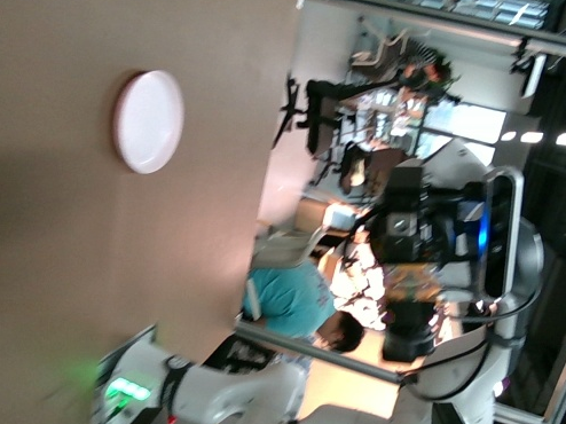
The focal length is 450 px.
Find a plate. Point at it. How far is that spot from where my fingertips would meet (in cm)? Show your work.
Where the fingertips would meet: at (303, 412), depth ≈ 16.4 cm
Plate: at (150, 114), depth ≈ 81.1 cm
Forward = object depth - fingertip depth = 81.1 - 16.4 = 64.7 cm
Right of the fingertips ≈ -32.1 cm
Down from the fingertips ≈ -30.2 cm
Total distance = √(forward² + right² + down²) = √(64.7² + (-32.1)² + (-30.2)²) = 78.3 cm
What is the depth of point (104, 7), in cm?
65.8
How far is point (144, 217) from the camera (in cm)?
91.2
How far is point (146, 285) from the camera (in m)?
0.99
